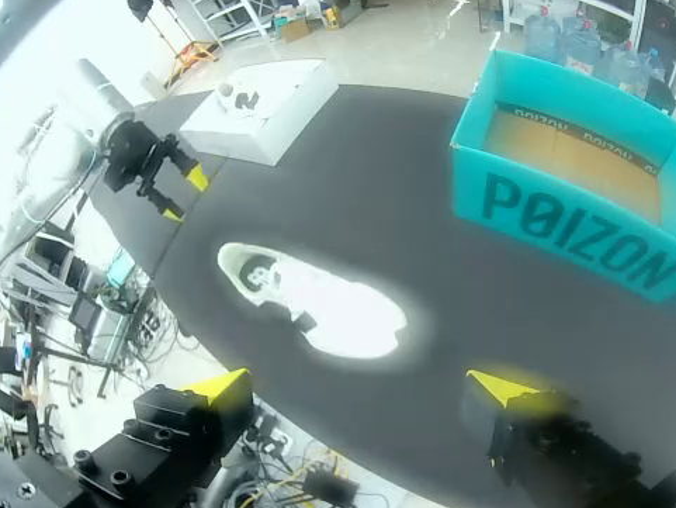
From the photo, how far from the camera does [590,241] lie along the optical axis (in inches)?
11.16

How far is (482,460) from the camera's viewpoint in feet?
0.95

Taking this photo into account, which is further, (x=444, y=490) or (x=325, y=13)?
(x=325, y=13)

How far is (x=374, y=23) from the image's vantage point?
2.45m

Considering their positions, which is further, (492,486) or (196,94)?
(196,94)

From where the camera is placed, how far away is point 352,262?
0.48 meters

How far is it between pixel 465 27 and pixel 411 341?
298.0cm

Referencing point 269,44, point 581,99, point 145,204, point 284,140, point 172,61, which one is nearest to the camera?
point 581,99

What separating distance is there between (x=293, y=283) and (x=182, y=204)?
1.566 ft

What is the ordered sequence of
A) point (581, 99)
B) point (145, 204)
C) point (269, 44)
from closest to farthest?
point (581, 99) → point (145, 204) → point (269, 44)

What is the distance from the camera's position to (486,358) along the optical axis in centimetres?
34.7

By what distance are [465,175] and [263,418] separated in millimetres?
1112

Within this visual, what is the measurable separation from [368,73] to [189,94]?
1.45m

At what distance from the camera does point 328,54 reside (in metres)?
2.39

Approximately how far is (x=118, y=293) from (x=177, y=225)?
1657mm

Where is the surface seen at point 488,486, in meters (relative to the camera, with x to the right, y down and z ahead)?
(0.196, 0.311, 0.268)

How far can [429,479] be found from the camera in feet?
0.99

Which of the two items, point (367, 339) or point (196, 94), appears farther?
point (196, 94)

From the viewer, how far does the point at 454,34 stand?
198.2 centimetres

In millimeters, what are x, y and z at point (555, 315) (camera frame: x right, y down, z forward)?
(306, 85, 330)

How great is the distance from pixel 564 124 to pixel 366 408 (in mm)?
623

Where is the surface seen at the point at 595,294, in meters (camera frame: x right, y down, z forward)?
(0.379, 0.056, 0.314)

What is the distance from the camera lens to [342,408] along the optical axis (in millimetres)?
386
